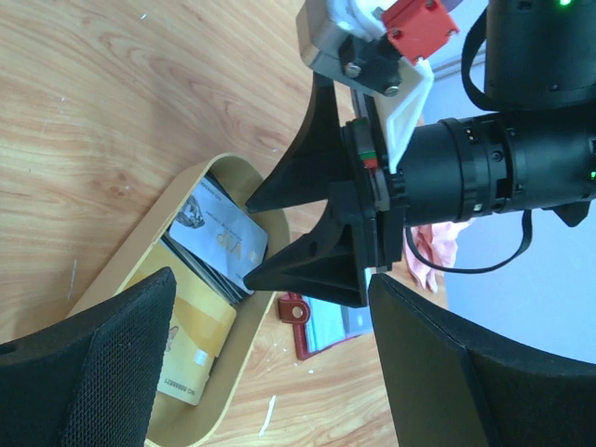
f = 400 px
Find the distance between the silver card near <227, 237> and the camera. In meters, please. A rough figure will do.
approximately 0.29 m
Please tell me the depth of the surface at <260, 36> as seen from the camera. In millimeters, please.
approximately 416 mm
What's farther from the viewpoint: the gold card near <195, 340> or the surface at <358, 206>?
the gold card near <195, 340>
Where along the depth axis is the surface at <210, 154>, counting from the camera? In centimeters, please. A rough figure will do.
approximately 33 cm
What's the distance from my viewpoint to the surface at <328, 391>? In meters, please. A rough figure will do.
approximately 0.40 m
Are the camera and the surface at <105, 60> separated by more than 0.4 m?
no
